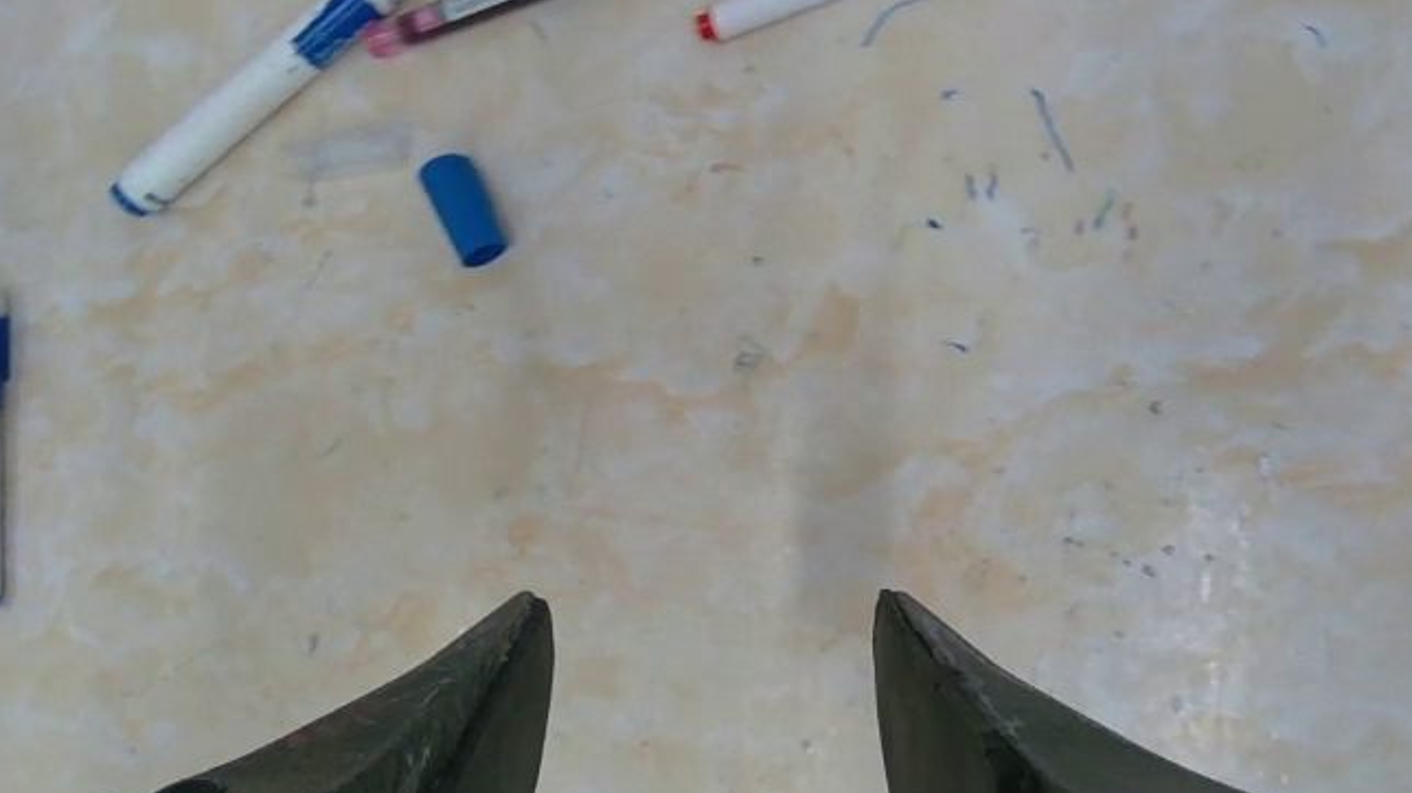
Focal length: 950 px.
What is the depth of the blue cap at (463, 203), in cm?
27.5
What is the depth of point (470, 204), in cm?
27.7
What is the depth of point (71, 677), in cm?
33.1
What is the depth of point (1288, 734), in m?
0.242
